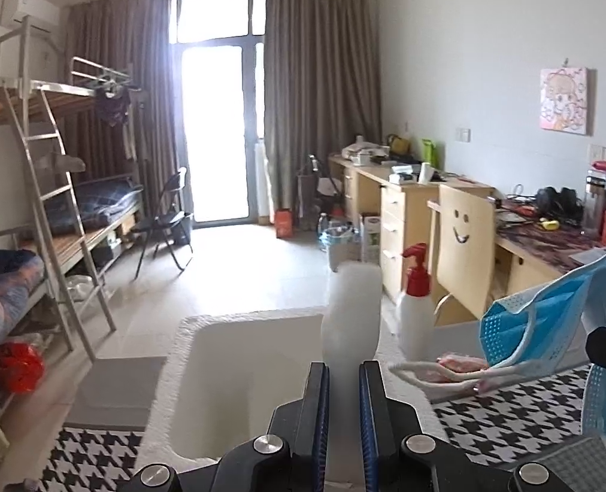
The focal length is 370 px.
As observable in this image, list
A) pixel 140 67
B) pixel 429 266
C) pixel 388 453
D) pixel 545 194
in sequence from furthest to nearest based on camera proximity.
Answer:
pixel 140 67 → pixel 429 266 → pixel 545 194 → pixel 388 453

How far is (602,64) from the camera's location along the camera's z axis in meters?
0.961

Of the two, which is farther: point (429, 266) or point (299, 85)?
point (299, 85)

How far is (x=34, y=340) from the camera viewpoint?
1.624 m

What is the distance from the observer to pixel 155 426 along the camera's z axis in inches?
7.49

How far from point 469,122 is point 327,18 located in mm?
2170

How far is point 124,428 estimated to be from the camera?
378 mm

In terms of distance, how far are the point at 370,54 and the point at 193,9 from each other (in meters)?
1.953

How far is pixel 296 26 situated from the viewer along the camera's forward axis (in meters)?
3.291

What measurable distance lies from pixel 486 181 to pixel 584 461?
194.7 cm

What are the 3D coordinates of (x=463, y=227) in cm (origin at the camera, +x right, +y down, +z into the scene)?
(55.2, -7.2, 119.5)

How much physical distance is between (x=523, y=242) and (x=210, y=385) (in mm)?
1005

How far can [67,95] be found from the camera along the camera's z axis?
1960 millimetres

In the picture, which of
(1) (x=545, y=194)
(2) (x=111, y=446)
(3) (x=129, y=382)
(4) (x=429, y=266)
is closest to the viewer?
(2) (x=111, y=446)

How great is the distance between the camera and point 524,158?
5.166 feet

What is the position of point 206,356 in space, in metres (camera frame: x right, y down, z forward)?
(-0.083, 0.091, 0.293)

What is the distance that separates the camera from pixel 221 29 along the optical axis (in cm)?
333.8

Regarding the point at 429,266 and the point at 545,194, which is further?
the point at 429,266

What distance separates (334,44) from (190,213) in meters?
2.257

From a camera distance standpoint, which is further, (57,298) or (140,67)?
(140,67)

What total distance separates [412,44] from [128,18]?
2840 millimetres

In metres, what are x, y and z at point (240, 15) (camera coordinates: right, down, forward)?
(-0.717, -2.437, 3.320)

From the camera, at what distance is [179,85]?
3395 mm
